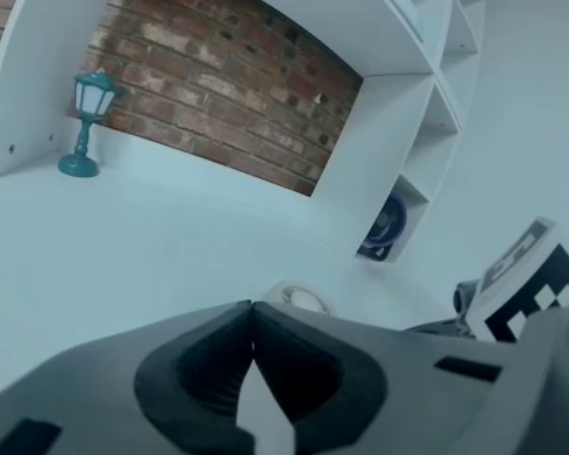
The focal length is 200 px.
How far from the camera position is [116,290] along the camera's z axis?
0.15 meters

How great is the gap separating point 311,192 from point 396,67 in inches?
19.76

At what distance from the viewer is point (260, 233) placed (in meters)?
0.44

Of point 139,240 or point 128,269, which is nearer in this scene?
point 128,269

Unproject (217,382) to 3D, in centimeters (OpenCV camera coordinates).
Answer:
(-2.7, 7.0, 7.9)

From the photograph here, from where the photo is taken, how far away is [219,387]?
8.1cm

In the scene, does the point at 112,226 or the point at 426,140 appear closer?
the point at 112,226

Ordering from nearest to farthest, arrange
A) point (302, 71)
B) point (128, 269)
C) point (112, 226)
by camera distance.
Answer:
1. point (128, 269)
2. point (112, 226)
3. point (302, 71)

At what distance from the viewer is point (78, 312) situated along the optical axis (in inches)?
4.46

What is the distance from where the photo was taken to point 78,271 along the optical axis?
139 mm

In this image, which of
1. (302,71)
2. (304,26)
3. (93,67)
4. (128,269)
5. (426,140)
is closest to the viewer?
(128,269)

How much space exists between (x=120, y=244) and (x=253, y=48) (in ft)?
1.89

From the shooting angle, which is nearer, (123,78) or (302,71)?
(123,78)

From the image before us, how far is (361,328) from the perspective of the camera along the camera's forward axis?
82mm

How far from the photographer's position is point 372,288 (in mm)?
451

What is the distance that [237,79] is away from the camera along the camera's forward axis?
1.508 feet

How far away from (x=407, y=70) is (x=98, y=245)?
0.72 meters

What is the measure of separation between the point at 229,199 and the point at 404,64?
0.58m

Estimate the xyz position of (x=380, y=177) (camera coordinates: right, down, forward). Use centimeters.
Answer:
(23.8, -11.6, 48.4)

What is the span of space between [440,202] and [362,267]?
0.37 metres

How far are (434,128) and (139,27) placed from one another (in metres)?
0.95

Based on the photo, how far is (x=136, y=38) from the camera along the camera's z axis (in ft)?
0.94

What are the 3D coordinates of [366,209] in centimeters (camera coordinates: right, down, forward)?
(20.6, -4.2, 50.6)
